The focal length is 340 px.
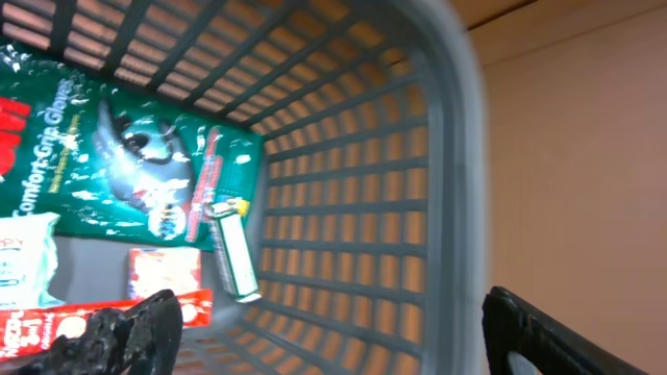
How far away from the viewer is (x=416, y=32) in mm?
236

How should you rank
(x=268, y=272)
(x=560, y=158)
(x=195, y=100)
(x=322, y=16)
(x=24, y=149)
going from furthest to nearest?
(x=560, y=158) → (x=268, y=272) → (x=195, y=100) → (x=24, y=149) → (x=322, y=16)

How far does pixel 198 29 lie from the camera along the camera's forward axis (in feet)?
0.791

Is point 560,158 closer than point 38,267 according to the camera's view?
No

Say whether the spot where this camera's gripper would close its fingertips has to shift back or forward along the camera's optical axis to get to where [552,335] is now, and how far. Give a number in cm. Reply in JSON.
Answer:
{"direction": "back", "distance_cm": 2.6}

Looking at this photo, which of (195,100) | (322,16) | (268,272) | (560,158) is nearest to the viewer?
(322,16)

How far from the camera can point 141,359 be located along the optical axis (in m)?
0.076

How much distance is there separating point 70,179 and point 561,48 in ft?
2.156

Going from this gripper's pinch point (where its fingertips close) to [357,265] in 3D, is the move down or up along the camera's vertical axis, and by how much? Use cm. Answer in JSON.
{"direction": "down", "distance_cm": 3.1}

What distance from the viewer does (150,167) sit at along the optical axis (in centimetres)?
30.8

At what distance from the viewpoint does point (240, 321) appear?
1.140 ft

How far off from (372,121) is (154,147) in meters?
0.201

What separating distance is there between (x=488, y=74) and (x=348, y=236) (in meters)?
0.485

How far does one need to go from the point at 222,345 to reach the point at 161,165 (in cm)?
17.6

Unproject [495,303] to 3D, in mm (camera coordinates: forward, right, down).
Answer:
(87, 42, 30)

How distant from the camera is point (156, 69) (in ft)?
0.930

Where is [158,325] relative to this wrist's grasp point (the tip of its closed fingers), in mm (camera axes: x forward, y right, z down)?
(-13, -42, 0)

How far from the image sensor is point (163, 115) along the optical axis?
31.9 cm

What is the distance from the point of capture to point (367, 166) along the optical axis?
29.4 cm

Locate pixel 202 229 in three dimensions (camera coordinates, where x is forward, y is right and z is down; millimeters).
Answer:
(335, -131, 41)

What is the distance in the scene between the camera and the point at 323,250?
1.030ft

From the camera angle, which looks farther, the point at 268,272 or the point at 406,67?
the point at 268,272

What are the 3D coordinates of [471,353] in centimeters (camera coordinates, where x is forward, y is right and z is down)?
(22.1, 9.0, 10.9)

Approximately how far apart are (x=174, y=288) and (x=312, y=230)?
0.136 m

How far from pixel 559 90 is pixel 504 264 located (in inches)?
11.31

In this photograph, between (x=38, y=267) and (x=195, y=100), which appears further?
(x=195, y=100)

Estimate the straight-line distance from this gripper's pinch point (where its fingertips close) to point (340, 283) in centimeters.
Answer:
20.4
